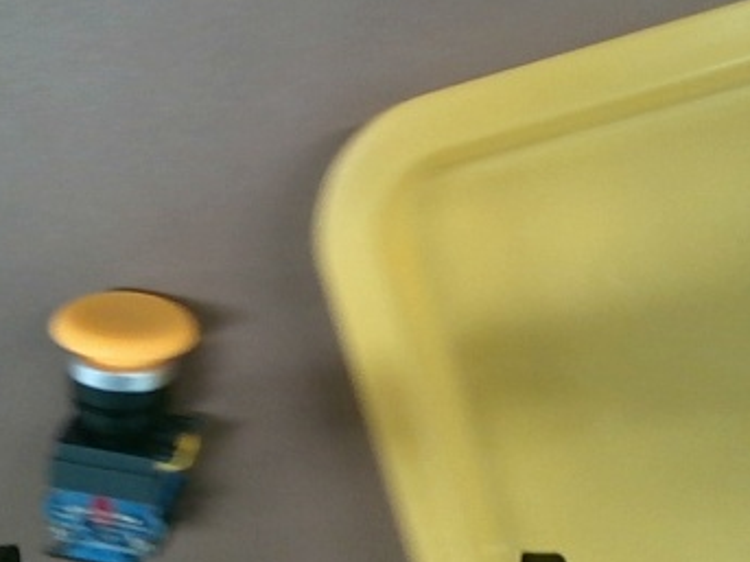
Hit the tray at 676,287 sideways toward the farthest side edge of the frame. Which way is that, left or right?
A: left B: right
A
Is a small rightward camera yaw a good way to centre the tray at 676,287?
A: yes B: no
A
To put the orange-yellow round-capped button at 127,331 at the image centre by sliding the object itself, should it move left or right?
A: right B: left
A
